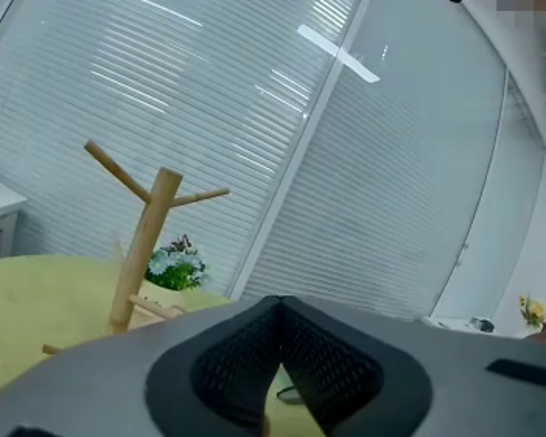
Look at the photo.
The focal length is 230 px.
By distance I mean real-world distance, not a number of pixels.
Pixel <383, 300> from pixel <161, 10>, distance? 53 in
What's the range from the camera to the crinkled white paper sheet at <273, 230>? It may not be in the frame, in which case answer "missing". missing
Camera distance of pixel <481, 232>? 43 in
Say how far the tree at <148, 230> is from pixel <364, 56>. It may not be in the frame, in which case answer "missing". 34 in
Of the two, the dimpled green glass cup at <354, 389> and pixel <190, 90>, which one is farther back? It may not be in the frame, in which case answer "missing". missing
